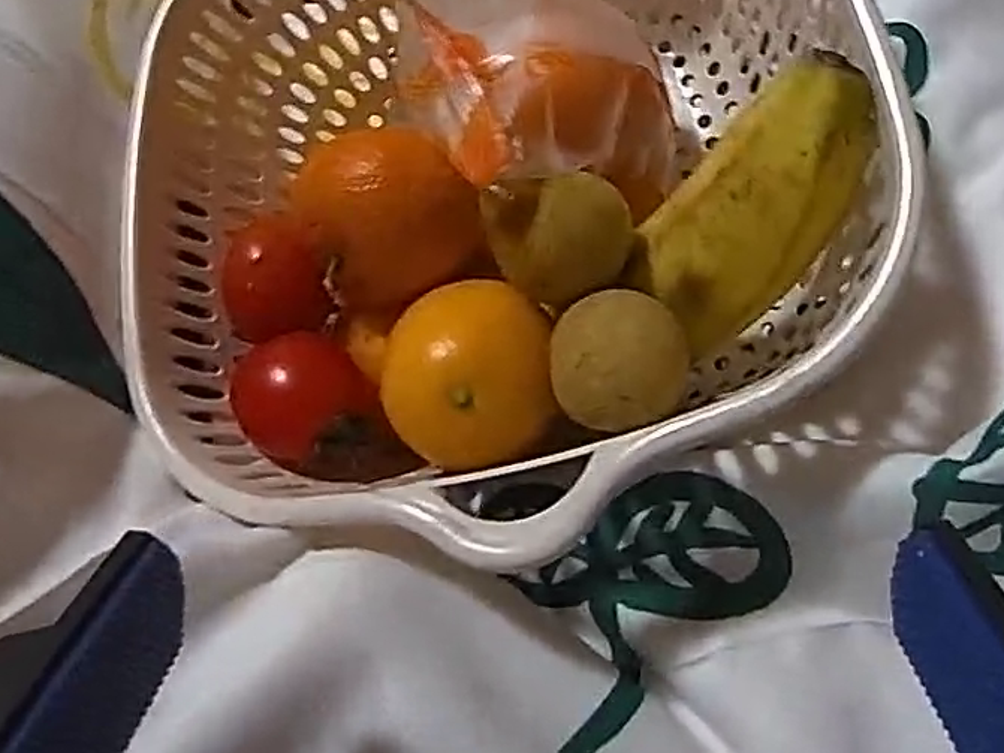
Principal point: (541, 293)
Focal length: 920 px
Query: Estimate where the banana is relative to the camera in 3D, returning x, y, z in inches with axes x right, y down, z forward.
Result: [1.5, -0.4, 6.5]
